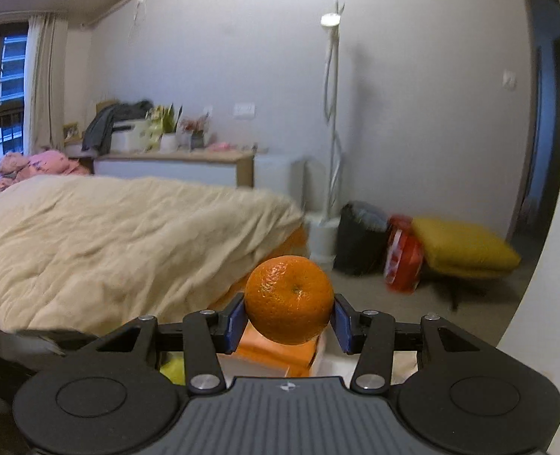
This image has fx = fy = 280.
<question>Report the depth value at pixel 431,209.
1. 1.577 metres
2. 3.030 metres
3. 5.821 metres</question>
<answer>1</answer>
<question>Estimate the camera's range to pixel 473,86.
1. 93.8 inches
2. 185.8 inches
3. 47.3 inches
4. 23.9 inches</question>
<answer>3</answer>
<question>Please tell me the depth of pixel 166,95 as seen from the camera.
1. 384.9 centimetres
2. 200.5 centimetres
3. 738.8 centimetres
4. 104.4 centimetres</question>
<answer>2</answer>
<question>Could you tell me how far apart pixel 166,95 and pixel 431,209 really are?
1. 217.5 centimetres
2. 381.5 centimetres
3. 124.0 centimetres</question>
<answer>1</answer>
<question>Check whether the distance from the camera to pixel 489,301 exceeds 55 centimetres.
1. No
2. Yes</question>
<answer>2</answer>
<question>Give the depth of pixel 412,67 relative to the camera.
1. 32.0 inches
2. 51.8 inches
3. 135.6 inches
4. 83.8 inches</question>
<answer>2</answer>
